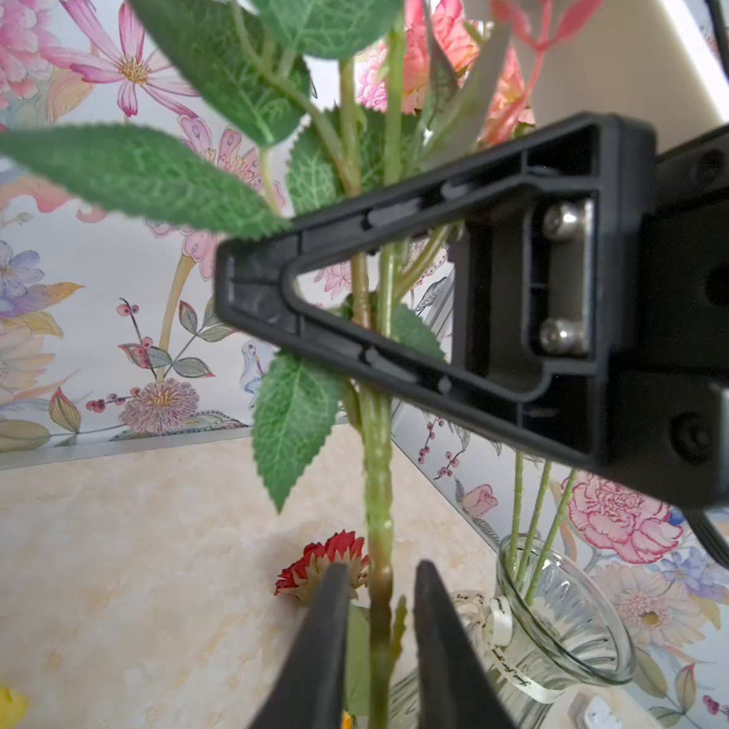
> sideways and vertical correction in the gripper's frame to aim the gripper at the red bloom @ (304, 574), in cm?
left 7.4 / down 26.5
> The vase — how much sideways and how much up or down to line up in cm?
right 9.7 / down 15.6
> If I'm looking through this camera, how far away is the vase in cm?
23.3
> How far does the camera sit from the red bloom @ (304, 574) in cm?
39.2
